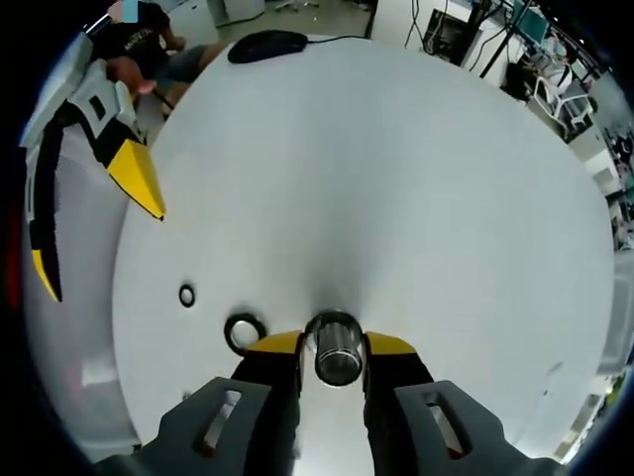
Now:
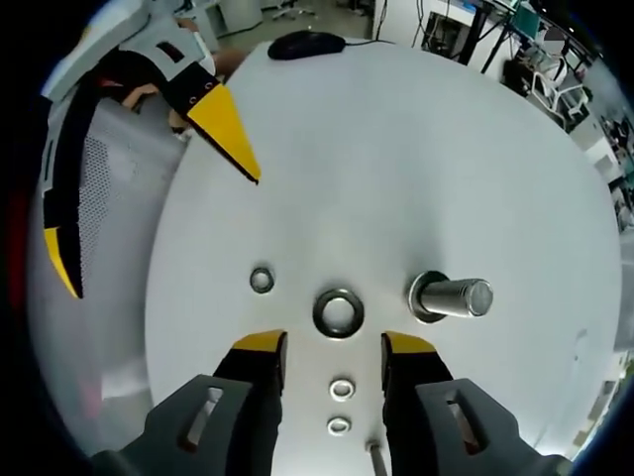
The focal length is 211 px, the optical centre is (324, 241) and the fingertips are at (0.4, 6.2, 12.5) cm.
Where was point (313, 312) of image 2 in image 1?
[224, 330]
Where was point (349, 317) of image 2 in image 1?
[253, 339]
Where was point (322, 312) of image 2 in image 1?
[230, 332]
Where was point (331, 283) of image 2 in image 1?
[240, 305]
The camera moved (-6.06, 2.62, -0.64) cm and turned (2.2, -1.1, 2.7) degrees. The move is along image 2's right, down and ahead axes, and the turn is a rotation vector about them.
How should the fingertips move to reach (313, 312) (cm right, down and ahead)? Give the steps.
In image 1: (224, 330)
Lens distortion: too large to triangulate
Estimated depth ~ 14.0 cm
Right of the camera ~ -0.7 cm
Down from the camera ~ 4.9 cm
From the fingertips = (right, down, depth) - fingertips = (-0.7, 4.9, 14.0) - (0.4, 6.2, 12.5) = (-1.1, -1.3, 1.5) cm
Is that point where the fingertips would close? maybe
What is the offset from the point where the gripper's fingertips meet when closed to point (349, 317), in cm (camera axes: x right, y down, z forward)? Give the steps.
In image 1: (253, 339)
Lens distortion: too large to triangulate
Estimated depth ~ 13.8 cm
Right of the camera ~ 1.7 cm
Down from the camera ~ 5.3 cm
From the fingertips = (right, down, depth) - fingertips = (1.7, 5.3, 13.8) - (0.4, 6.2, 12.5) = (1.3, -0.9, 1.3) cm
Is that point where the fingertips would close? maybe
